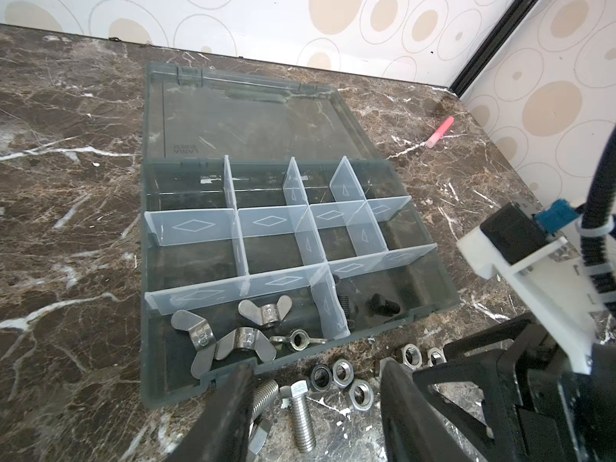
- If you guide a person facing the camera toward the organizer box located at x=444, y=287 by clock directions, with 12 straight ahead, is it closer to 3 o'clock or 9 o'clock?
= 9 o'clock
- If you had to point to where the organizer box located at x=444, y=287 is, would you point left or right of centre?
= right
